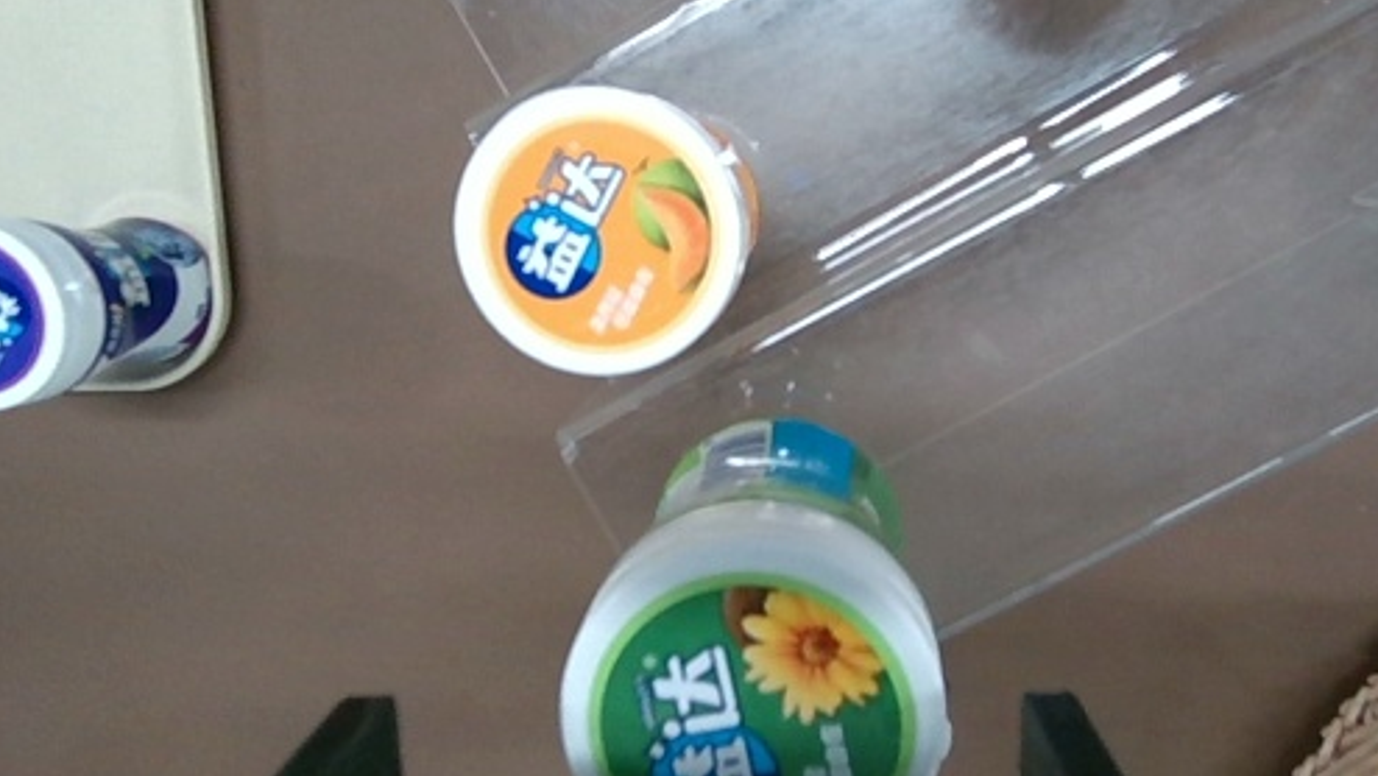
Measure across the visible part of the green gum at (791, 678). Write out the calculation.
Physical span ≈ 5.2 cm
Endpoints: (614, 569), (938, 768)
Span in the image = √((938 − 614)² + (768 − 569)²) = 380 px
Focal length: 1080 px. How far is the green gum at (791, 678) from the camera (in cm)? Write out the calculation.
Distance from the camera = focal length × physical span ÷ span in the image = 1080 × 5.2 ÷ 380 = 14.8 cm
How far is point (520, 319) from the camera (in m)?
0.20
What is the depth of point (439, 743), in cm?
40.2
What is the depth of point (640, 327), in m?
0.20
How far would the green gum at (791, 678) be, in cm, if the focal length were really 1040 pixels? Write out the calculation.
Distance from the camera = focal length × physical span ÷ span in the image = 1040 × 5.2 ÷ 380 = 14.2 cm
